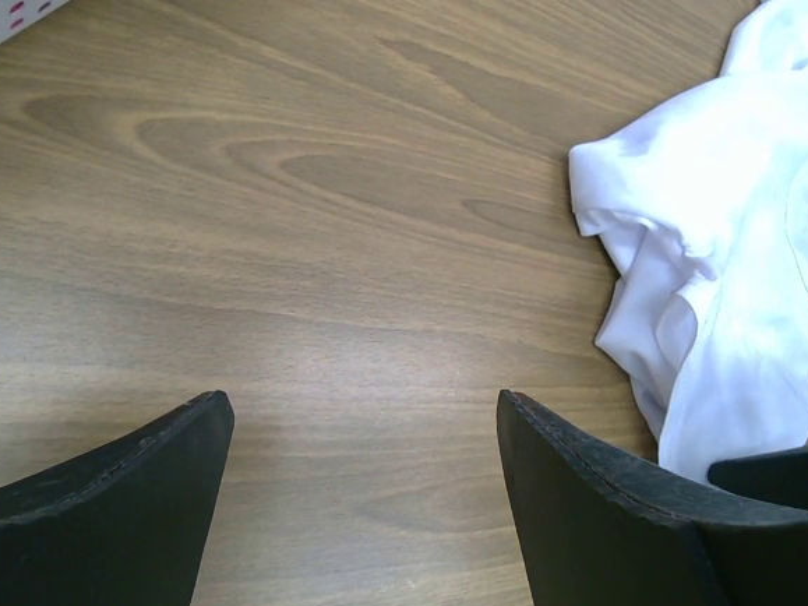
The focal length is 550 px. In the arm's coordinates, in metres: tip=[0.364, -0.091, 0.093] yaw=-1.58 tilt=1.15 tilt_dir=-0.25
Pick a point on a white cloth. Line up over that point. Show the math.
White cloth: pixel (702, 198)
Going straight down, the gripper lands at: (278, 419)
Gap right in the picture ≈ 0.235 m
Gap up in the picture ≈ 0.130 m
Picture right, in the arm's axes = (cos(yaw), sin(yaw)) = (cos(-1.58), sin(-1.58)) = (-0.009, -1.000)
Picture up, in the arm's axes = (-sin(yaw), cos(yaw)) = (1.000, -0.009)
Move = gap right × picture right + gap up × picture up = 0.235 × (-0.009, -1.000) + 0.130 × (1.000, -0.009) = (0.128, -0.236) m
Target = tip + move = (0.364, -0.091) + (0.128, -0.236) = (0.492, -0.327) m
Length of the move = √(0.128² + (-0.236)²) = 0.268 m
Lined up before moving (within 0.02 m)? 0.268 ≥ 0.02, so no
